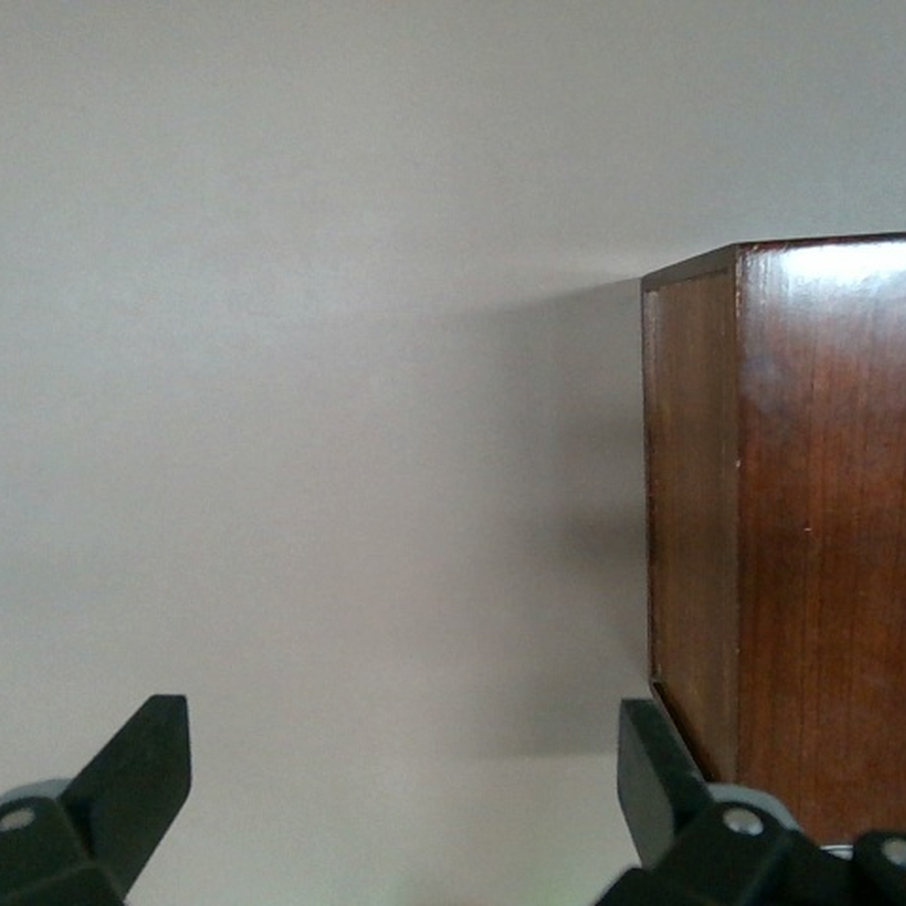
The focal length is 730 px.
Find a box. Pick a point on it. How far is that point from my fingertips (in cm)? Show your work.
Where the fingertips would meet: at (403, 737), depth ≈ 16.4 cm
Box: at (859, 531), depth ≈ 38.9 cm
Ahead = object depth − fingertip depth = 38.9 − 16.4 = 22.5 cm
Right of the fingertips ≈ 23.0 cm
Down from the fingertips ≈ -2.5 cm
Total distance = √(ahead² + right² + down²) = √(22.5² + 23.0² + (-2.5)²) = 32.3 cm
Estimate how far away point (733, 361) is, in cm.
38.4
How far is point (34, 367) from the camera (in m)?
0.604
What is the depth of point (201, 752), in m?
0.654
